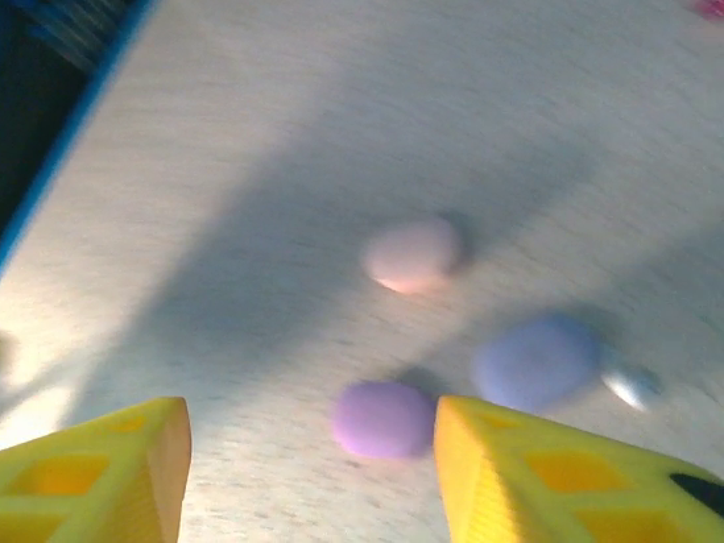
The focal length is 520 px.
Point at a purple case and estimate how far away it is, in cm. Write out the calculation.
Position in the image: (385, 419)
Opposite edges: (384, 381), (384, 459)
Span in pixels = 459 - 381 = 78 px
True span: about 4.0 cm
Depth = focal length * true span / span in pixels = 520 * 4.0 / 78 = 26.7 cm
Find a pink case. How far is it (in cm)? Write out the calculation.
Position in the image: (412, 256)
Opposite edges: (365, 269), (461, 245)
Span in pixels = sqrt((461 - 365)^2 + (269 - 245)^2) = 99 px
True span: about 6.1 cm
Depth = focal length * true span / span in pixels = 520 * 6.1 / 99 = 32.0 cm
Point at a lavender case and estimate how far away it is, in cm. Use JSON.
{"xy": [536, 361], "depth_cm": 25.0}
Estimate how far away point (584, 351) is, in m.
0.240
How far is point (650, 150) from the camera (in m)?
0.289
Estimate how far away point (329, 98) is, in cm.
45.8
